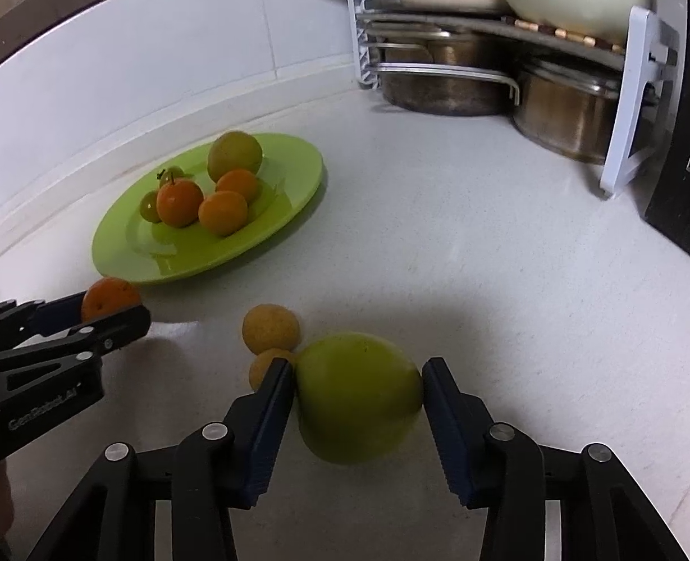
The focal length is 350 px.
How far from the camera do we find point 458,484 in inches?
2.66

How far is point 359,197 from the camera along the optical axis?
0.264 metres

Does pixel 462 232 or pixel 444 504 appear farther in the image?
pixel 462 232

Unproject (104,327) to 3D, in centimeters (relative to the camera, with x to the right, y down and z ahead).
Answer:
(-11.7, 2.3, 13.9)

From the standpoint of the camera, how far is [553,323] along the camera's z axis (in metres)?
0.163

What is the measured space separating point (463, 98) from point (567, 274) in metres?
0.262

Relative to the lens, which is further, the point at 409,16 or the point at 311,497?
the point at 409,16

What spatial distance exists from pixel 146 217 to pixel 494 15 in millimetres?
391

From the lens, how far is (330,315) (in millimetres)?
188

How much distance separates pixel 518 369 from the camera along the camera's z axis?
0.149 metres

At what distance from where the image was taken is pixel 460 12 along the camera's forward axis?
0.269 m

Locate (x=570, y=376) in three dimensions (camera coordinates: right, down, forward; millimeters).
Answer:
(111, 48, 140)

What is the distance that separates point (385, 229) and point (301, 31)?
1.212 ft

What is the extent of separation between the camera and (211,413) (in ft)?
0.507

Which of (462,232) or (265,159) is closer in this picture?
(462,232)

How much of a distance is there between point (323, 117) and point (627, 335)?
0.400 metres

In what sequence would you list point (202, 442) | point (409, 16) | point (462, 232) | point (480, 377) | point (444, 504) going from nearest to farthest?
point (202, 442) → point (444, 504) → point (480, 377) → point (462, 232) → point (409, 16)

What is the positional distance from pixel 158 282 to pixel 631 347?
0.938 ft

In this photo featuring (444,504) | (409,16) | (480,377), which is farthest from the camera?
(409,16)

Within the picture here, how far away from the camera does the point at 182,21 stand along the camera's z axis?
31.5cm

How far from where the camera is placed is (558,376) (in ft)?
0.465

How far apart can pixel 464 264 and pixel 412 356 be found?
72 mm

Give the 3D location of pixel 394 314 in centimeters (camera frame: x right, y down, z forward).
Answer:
(2.6, 1.8, 18.4)
